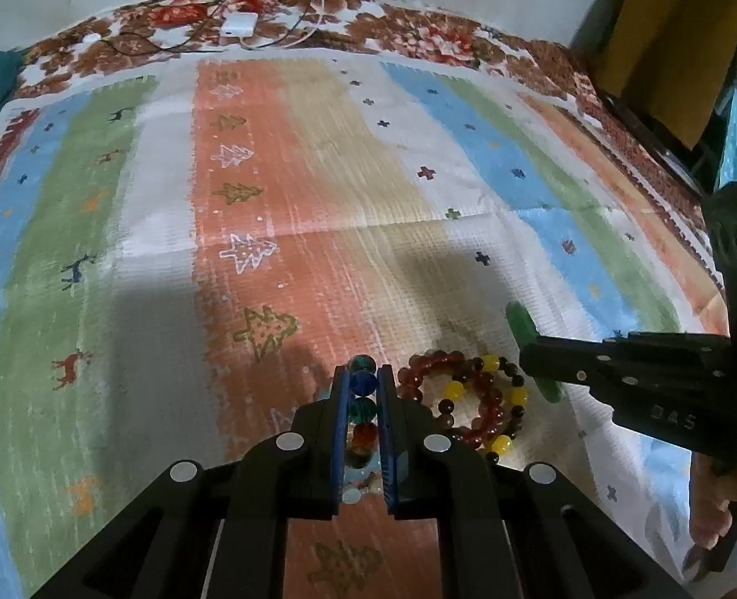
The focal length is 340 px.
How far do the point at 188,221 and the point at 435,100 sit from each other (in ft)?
1.402

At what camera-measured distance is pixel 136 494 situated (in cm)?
13.3

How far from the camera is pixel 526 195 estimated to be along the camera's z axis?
37.3cm

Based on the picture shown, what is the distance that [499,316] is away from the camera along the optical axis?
0.863ft

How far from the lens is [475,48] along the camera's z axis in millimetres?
693

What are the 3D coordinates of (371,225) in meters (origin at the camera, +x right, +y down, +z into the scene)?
(0.002, -0.062, 0.284)

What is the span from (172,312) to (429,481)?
196 mm

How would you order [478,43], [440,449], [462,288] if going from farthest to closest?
[478,43], [462,288], [440,449]

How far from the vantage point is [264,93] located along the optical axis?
0.376m

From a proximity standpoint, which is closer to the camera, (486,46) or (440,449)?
(440,449)

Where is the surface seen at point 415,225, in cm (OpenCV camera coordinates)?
(4.2, -6.5, 29.6)

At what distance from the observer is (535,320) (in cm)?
27.0

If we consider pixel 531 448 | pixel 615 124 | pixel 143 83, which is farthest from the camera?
pixel 615 124

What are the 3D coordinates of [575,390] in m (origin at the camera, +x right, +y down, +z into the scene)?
(0.167, 0.074, 0.234)

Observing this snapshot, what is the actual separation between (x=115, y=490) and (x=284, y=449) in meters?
0.150

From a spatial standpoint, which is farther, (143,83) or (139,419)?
(143,83)

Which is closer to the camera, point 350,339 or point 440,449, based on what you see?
point 440,449

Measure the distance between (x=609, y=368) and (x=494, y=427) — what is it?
0.103 meters

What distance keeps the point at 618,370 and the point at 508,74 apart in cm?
89.9

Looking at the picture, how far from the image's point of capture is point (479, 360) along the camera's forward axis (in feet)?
0.719

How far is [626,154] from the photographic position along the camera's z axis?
692 millimetres

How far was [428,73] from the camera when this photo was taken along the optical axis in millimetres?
551

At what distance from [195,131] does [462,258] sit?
309 mm
